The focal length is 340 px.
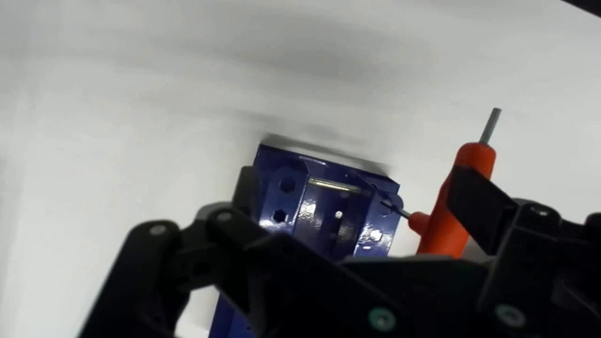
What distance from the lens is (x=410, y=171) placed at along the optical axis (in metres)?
0.303

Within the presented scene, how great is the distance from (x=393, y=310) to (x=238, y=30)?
0.268m

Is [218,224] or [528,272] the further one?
[218,224]

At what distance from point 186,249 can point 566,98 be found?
0.345 metres

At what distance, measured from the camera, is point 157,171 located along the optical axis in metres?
0.293

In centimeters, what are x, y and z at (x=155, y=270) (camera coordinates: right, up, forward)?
(-3.7, -2.5, 8.7)

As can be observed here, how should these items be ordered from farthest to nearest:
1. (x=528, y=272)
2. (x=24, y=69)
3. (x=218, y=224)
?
(x=24, y=69), (x=218, y=224), (x=528, y=272)

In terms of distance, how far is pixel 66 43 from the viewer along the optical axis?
0.281 metres

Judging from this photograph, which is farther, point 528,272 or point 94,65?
point 94,65

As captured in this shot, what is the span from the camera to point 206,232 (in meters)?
0.110

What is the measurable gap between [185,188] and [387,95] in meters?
0.190

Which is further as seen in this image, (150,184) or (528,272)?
(150,184)

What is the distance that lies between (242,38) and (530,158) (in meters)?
0.271

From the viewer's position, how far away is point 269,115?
29.3 centimetres

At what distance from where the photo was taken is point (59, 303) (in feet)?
0.994

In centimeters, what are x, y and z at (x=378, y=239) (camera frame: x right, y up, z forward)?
(6.0, -5.4, 27.3)

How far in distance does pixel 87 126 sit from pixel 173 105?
2.90 inches

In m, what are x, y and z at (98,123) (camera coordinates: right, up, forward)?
(-0.170, 0.039, 0.288)

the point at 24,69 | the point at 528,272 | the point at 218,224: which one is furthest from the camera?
the point at 24,69

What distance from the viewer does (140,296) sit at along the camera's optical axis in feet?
0.259

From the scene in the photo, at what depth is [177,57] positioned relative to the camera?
0.285 meters

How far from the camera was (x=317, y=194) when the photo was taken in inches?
11.13

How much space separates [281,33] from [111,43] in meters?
0.140
